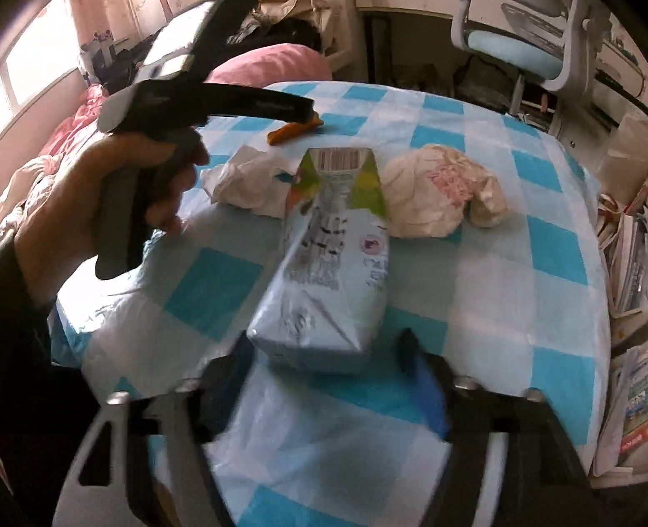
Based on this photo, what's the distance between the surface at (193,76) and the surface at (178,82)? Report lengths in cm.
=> 1.0
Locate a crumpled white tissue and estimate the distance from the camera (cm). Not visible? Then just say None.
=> (248,186), 18.6 cm
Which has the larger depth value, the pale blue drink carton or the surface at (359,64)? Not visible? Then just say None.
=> surface at (359,64)
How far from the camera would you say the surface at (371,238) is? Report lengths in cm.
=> 11.2
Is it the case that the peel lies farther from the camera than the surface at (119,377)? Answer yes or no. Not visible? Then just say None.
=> yes
